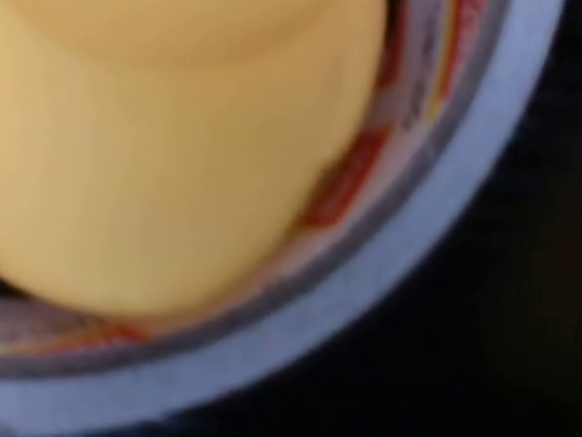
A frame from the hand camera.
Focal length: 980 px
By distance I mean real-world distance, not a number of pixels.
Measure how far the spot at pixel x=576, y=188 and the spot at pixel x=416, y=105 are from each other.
30 mm
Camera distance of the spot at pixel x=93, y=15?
73 mm
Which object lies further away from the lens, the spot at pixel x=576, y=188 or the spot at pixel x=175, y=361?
the spot at pixel x=576, y=188
